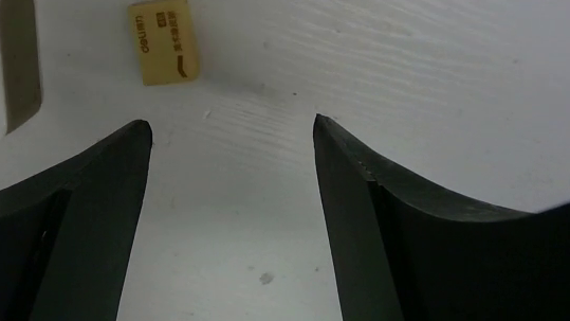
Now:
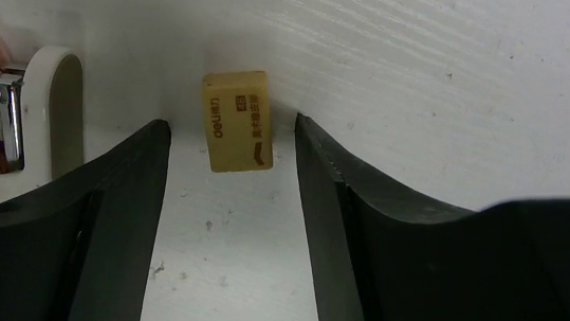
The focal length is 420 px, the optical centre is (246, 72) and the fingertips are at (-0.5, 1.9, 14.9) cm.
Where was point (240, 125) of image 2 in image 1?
[162, 40]
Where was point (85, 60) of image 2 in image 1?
out of view
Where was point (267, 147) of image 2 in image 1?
[189, 61]
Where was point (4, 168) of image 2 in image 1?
out of view
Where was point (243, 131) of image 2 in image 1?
[166, 46]
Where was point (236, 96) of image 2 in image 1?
[156, 13]
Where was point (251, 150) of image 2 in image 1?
[174, 64]
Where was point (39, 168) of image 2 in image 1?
out of view
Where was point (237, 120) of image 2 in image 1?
[159, 35]
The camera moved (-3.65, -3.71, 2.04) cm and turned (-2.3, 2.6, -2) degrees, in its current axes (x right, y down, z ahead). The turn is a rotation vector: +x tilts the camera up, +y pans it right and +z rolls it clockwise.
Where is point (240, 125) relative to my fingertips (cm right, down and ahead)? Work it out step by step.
In image 1: (162, 40)
Lens distortion: small
Corrected for the turn = (162, 40) rotated by (2.3, -2.6, 2) degrees = (143, 19)
Disparity in y = 19 − 125 = -106 px
Pixels from centre = 19 − 72 = -53 px
Depth = (focal length × move down − pixels from centre × move ahead) / disparity = (420 × (-3.71) − (-53) × 2.04) / (-106) = (-1558.2 − (-108.12)) / (-106) = -1450.08 / (-106) = 13.7 cm
Right of the camera = (x − centre x) × depth / focal length = (240 − 246) × 13.7 / 420 = -0.2 cm
Down from the camera = (y − centre y) × depth / focal length = (125 − 72) × 13.7 / 420 = 1.7 cm
Offset = (right, down, depth) − fingertips = (-0.2, 1.7, 13.7) − (-0.5, 1.9, 14.9) = (0.3, -0.2, -1.2) cm
Between the fingers? maybe
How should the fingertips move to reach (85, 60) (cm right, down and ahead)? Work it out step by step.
In image 1: out of view, so can't triangulate
Depth ≈ 14.2 cm
Right of the camera = (x − centre x) × depth / focal length = (85 − 246) × 14.2 / 420 = -5.4 cm
Down from the camera = (y − centre y) × depth / focal length = (60 − 72) × 14.2 / 420 = -0.4 cm
Offset = (right, down, depth) − fingertips = (-5.4, -0.4, 14.2) − (-0.5, 1.9, 14.9) = (-4.9, -2.3, -0.7) cm
Between the fingers? no
